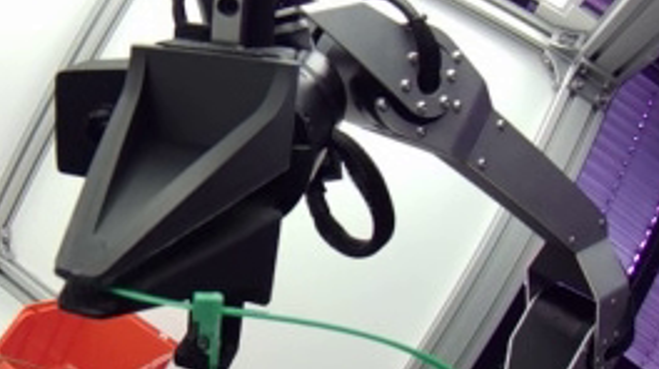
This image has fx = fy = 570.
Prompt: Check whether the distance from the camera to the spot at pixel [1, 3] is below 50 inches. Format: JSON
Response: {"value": true}

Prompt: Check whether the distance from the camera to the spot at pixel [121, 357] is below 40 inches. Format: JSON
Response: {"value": true}

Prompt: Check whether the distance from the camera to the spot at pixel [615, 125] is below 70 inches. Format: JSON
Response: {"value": false}

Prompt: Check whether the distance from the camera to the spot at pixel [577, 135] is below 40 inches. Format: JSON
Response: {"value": true}

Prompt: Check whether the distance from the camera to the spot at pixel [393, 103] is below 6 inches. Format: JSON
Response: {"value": false}

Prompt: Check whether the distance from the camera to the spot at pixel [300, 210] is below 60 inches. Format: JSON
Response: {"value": true}

